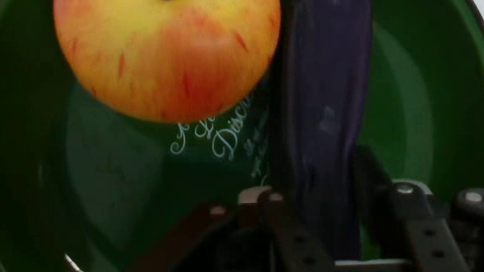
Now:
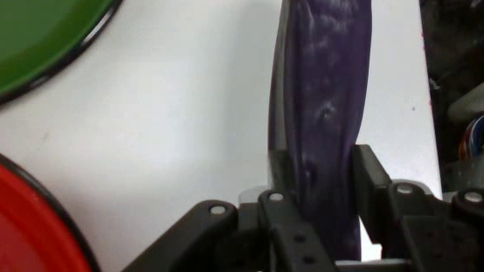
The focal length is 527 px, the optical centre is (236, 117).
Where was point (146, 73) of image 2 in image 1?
out of view
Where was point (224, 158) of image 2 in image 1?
out of view
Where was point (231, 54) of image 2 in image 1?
out of view
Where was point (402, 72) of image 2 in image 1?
out of view
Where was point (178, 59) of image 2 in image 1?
out of view
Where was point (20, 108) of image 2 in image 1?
out of view
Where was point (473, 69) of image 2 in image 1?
out of view
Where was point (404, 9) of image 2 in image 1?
out of view
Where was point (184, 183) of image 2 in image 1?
out of view
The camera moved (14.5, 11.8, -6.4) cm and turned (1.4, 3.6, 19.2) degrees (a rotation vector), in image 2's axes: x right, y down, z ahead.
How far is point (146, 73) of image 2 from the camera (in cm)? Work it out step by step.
In image 1: out of view, so can't triangulate
Depth by eye ≈ 30.1 cm
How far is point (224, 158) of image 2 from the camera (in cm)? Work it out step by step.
In image 1: out of view, so can't triangulate
Depth by eye ≈ 29.4 cm
